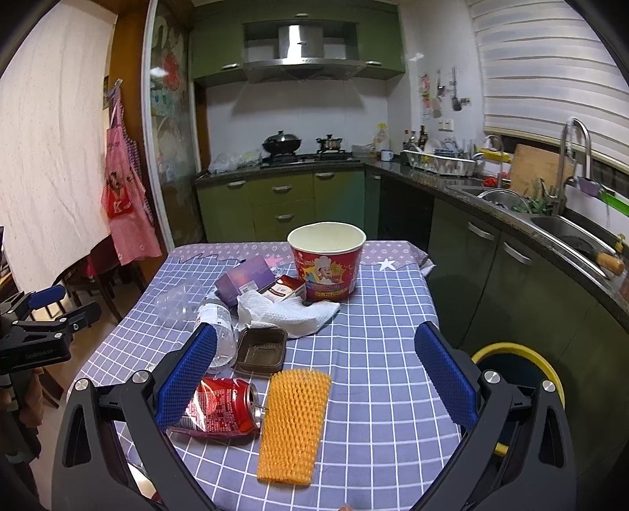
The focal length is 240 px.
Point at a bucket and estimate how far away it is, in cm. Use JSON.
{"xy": [326, 260], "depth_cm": 37.0}
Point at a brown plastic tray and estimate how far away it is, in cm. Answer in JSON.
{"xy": [262, 350], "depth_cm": 33.1}
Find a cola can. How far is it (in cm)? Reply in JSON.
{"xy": [220, 407], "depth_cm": 19.5}
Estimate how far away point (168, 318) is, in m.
0.390
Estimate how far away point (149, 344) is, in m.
0.330
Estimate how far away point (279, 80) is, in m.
1.704
